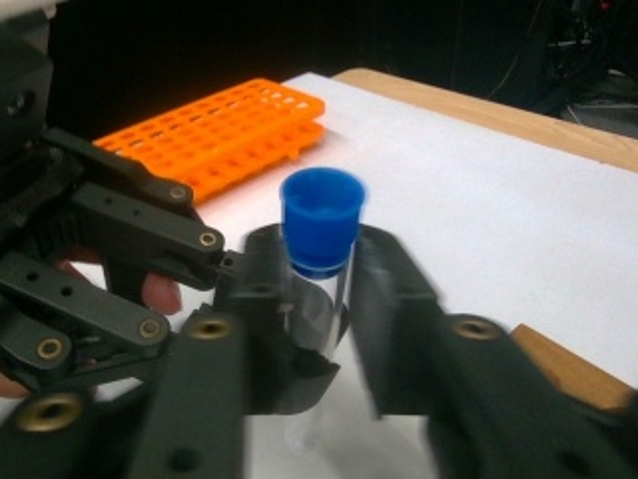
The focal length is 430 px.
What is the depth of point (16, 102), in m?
0.115
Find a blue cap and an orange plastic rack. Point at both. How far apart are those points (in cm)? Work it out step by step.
Blue cap: at (323, 194), depth ≈ 7.5 cm
Orange plastic rack: at (206, 144), depth ≈ 39.8 cm
Offset across the image ≈ 10.7 cm
Depth offset = 39.8 - 7.5 = 32.3 cm
Distance = √(offset across the image² + depth offset²) = √(10.7² + 32.3²) = 34.0 cm
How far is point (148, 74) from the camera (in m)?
1.088
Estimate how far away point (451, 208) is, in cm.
35.2
